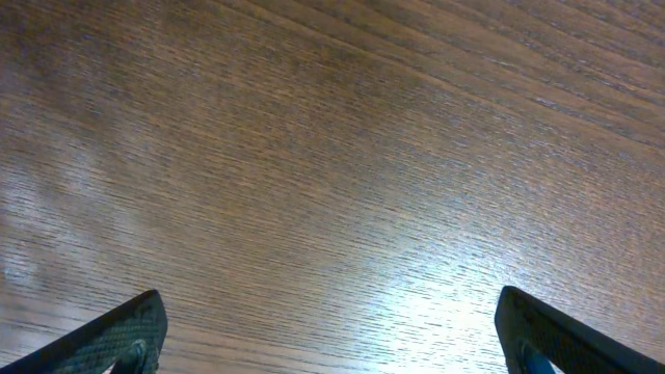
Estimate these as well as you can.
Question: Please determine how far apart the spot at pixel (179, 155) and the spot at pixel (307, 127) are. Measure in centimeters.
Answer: 5.1

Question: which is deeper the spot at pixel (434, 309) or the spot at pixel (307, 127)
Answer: spot at pixel (434, 309)

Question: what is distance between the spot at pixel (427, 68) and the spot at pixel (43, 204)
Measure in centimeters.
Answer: 16.2

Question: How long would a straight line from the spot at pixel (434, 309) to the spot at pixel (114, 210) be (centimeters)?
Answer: 14.9

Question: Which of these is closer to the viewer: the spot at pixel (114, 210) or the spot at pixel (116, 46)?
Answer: spot at pixel (116, 46)

